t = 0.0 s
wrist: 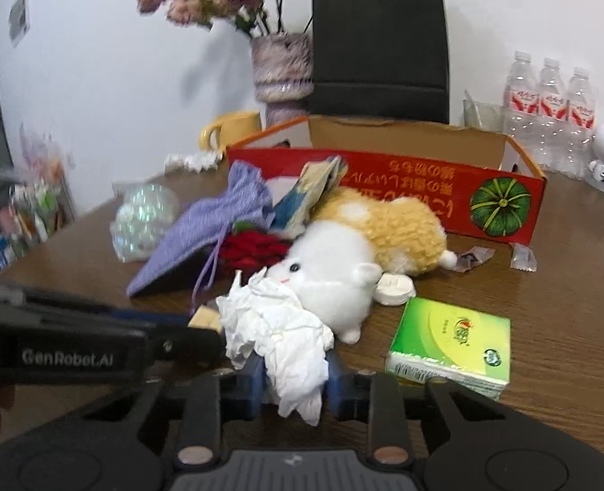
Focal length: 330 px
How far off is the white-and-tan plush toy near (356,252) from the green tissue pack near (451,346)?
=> about 7.6 cm
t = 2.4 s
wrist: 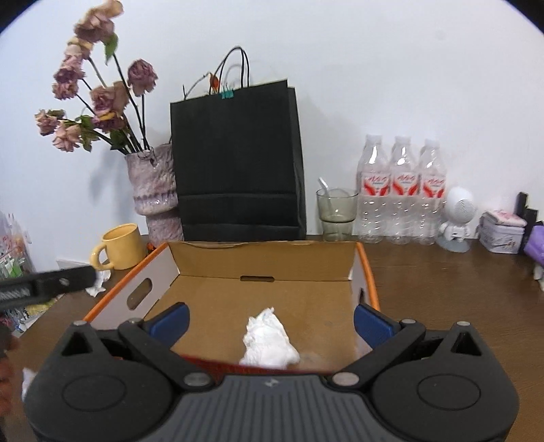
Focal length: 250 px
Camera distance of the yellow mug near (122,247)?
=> about 48.0 cm
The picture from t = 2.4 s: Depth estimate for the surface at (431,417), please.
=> about 3.6 cm
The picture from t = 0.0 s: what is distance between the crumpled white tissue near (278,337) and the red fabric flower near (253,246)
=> about 8.7 cm
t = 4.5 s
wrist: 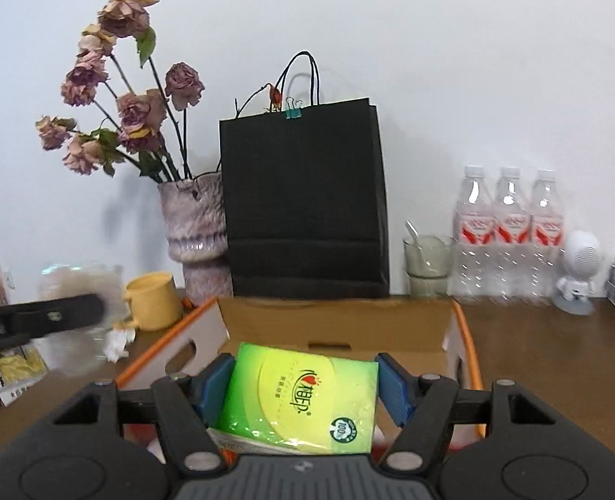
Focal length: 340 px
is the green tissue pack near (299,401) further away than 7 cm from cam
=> yes
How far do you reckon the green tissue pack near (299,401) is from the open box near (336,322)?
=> about 33.3 cm
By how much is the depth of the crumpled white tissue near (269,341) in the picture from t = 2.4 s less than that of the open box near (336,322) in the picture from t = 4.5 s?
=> 18.3 cm
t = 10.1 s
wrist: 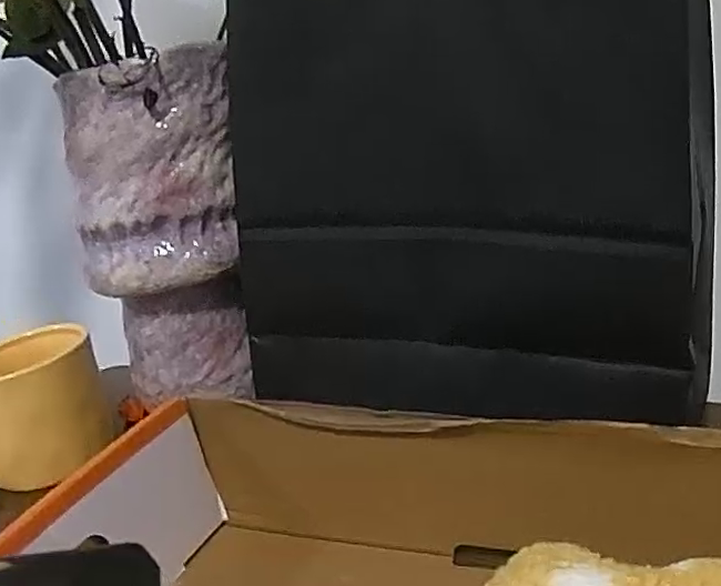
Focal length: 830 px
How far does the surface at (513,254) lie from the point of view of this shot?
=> about 40.2 cm
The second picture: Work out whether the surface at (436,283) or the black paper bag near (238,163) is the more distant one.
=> the black paper bag near (238,163)
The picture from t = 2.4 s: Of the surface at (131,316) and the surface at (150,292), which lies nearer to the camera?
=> the surface at (131,316)
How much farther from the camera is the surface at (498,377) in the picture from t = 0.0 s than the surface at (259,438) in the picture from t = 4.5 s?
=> 3.2 cm
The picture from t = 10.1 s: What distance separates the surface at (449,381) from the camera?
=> about 43.8 cm
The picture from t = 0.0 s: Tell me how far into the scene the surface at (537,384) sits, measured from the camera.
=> about 14.4 cm
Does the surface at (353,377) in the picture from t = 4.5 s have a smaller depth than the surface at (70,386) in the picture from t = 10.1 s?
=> yes
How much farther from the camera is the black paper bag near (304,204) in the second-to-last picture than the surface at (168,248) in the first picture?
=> 28.3 cm
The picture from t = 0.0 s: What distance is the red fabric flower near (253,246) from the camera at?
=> about 21.0 cm
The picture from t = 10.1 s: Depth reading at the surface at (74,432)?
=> about 49.5 cm
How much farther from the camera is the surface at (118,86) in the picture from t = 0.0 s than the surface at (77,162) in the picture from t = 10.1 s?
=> 46.8 cm
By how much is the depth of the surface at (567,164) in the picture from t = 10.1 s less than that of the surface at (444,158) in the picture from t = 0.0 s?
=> 9.6 cm
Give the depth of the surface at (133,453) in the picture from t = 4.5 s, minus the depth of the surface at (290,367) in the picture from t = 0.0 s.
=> -7.4 cm
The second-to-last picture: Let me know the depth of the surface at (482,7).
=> about 41.9 cm
